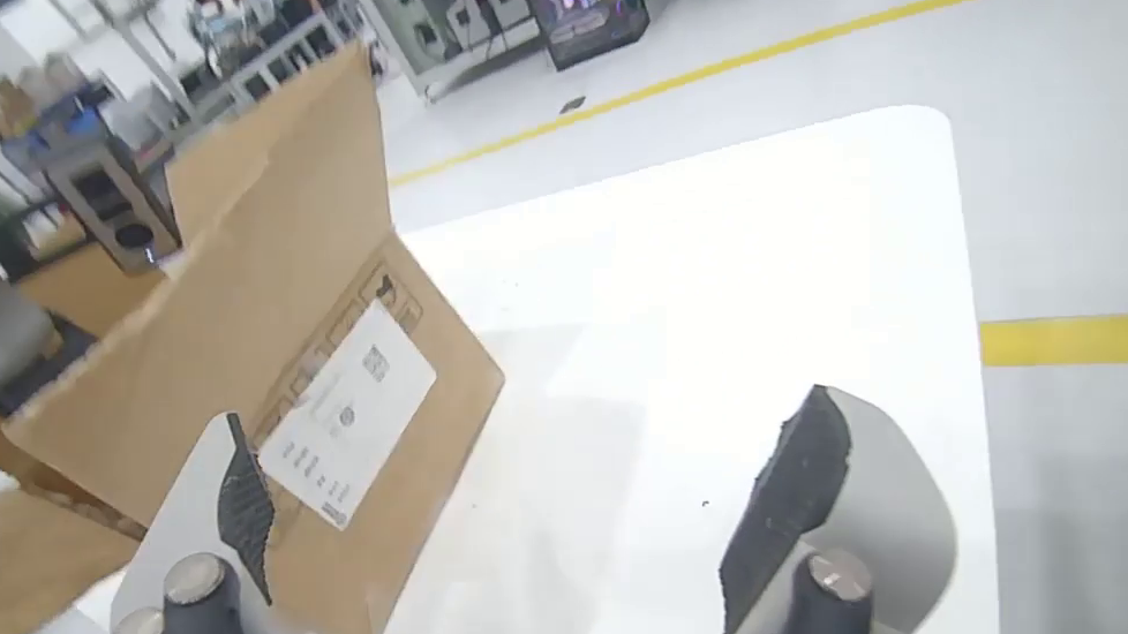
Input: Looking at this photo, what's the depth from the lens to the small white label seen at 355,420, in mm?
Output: 351
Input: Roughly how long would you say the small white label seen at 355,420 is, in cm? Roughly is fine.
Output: 13
